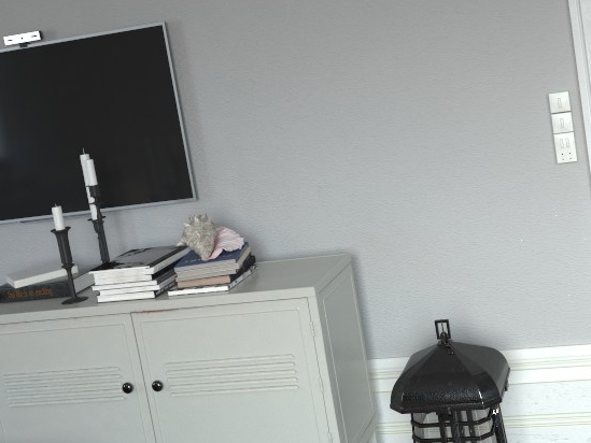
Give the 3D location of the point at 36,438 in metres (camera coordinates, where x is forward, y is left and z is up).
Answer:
(3.09, 0.79, -0.67)

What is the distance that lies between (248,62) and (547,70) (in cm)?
98

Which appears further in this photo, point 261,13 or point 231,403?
point 261,13

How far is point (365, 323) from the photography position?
3220mm

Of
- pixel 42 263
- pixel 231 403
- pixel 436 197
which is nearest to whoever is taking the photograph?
pixel 231 403

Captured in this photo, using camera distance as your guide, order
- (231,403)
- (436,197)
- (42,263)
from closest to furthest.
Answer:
(231,403) < (436,197) < (42,263)

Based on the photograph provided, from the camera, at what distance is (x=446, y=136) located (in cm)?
299

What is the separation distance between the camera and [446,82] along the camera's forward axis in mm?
2956

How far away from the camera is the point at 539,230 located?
2.96 m

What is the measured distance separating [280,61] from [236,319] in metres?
0.88

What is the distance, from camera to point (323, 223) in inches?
126

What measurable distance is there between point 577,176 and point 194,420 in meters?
1.37

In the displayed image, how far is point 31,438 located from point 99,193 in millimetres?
785

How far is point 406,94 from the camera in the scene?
3005 millimetres

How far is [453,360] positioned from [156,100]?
1341 millimetres

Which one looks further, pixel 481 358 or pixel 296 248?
pixel 296 248

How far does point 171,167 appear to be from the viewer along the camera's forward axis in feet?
10.8

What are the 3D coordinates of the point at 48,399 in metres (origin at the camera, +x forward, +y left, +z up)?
(3.04, 0.75, -0.54)

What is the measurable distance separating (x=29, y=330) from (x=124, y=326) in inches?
12.6

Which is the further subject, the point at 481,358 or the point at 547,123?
the point at 547,123

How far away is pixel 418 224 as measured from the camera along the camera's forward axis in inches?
121

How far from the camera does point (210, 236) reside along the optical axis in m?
2.91

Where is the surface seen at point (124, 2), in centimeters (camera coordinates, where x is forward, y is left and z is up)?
(324, 58, 74)
